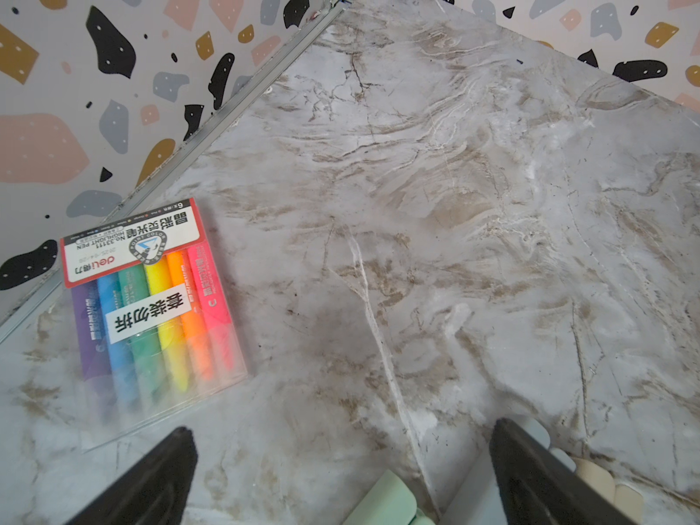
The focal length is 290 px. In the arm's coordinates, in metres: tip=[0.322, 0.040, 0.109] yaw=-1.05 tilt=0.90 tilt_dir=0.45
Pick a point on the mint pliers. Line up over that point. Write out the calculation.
Mint pliers: pixel (381, 499)
Spot straight below the gripper: (323, 429)
Offset right in the picture: about 0.030 m
Offset up in the picture: about -0.030 m
Picture right, in the arm's axes = (cos(yaw), sin(yaw)) = (cos(-1.05), sin(-1.05)) = (0.498, -0.867)
Picture up, in the arm's axes = (-sin(yaw), cos(yaw)) = (0.867, 0.498)
Move = offset right * picture right + offset up * picture up = 0.030 * (0.498, -0.867) + (-0.030) * (0.867, 0.498) = (-0.011, -0.041) m
Goal = tip + move = (0.322, 0.040) + (-0.011, -0.041) = (0.311, -0.001) m
Distance to move = sqrt((-0.011)^2 + (-0.041)^2) = 0.042 m
Lined up before the move (within 0.02 m)? 0.042 >= 0.02, so no
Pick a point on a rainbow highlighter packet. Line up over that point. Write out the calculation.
Rainbow highlighter packet: pixel (149, 309)
Spot straight below the gripper: (323, 429)
Offset right in the picture: about -0.116 m
Offset up in the picture: about 0.068 m
Picture right, in the arm's axes = (cos(yaw), sin(yaw)) = (cos(-1.05), sin(-1.05)) = (0.498, -0.867)
Picture up, in the arm's axes = (-sin(yaw), cos(yaw)) = (0.867, 0.498)
Move = offset right * picture right + offset up * picture up = -0.116 * (0.498, -0.867) + 0.068 * (0.867, 0.498) = (0.001, 0.134) m
Goal = tip + move = (0.322, 0.040) + (0.001, 0.134) = (0.323, 0.174) m
Distance to move = sqrt(0.001^2 + 0.134^2) = 0.134 m
Lined up before the move (within 0.02 m)? 0.134 >= 0.02, so no
